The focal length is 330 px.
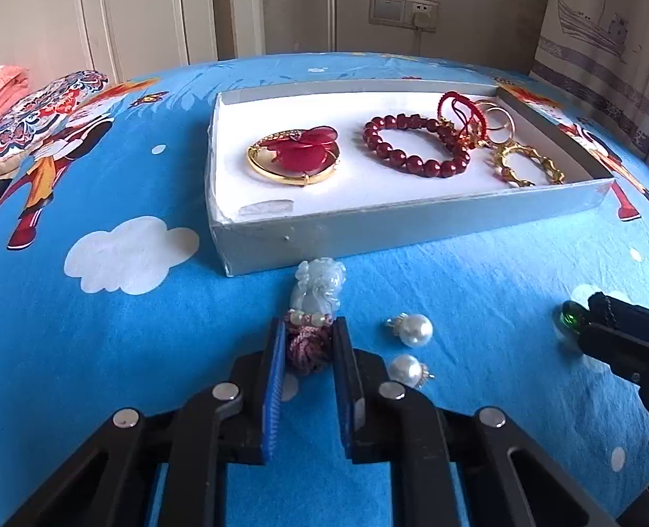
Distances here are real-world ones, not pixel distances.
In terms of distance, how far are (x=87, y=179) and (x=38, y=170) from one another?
0.305ft

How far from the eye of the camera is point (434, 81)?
270 millimetres

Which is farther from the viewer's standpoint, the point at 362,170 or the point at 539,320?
the point at 362,170

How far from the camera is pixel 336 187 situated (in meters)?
0.197

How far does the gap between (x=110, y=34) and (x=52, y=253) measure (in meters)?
0.856

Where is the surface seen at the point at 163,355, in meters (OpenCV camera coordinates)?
(-0.068, 0.040, 0.124)

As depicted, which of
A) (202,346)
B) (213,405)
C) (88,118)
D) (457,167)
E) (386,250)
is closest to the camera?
(213,405)

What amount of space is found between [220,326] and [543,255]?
0.599ft

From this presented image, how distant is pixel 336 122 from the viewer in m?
0.248

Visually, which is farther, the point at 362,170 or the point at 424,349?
the point at 362,170

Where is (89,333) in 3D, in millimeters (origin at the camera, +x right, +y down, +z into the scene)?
(-112, 35, 126)

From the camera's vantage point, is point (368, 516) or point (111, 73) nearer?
point (368, 516)

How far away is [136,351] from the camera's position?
12.4 centimetres

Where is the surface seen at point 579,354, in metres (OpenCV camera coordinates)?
(0.130, 0.047, 0.125)

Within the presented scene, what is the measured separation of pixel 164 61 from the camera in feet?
2.217

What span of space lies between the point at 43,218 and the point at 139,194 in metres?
0.089

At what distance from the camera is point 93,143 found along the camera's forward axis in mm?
248

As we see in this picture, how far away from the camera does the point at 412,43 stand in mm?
686

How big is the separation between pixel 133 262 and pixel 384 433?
0.498ft

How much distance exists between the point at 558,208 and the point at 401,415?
19.5cm

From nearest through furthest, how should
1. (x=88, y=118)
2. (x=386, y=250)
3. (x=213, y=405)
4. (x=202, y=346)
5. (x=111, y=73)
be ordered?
(x=213, y=405), (x=202, y=346), (x=386, y=250), (x=88, y=118), (x=111, y=73)

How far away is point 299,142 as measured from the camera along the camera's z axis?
0.187 metres

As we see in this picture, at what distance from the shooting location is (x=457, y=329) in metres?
0.137
